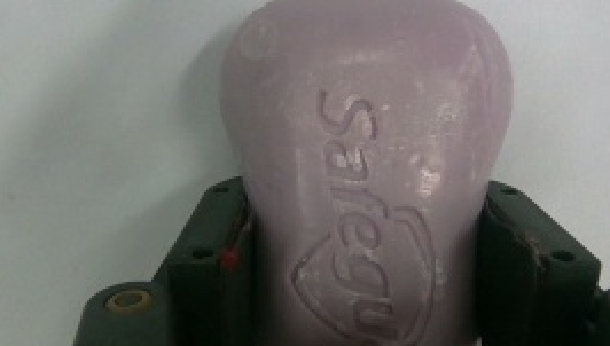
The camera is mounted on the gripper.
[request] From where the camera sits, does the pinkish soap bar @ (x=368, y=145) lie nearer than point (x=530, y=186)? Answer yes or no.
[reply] Yes
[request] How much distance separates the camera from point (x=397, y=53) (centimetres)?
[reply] About 6.9 cm
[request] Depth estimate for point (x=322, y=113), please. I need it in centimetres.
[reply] About 6.8 cm
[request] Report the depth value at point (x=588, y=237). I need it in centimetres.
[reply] About 10.9 cm
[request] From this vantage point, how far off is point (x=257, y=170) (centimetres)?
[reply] About 7.3 cm
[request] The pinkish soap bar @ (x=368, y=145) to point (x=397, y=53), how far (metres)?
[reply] About 0.013 m
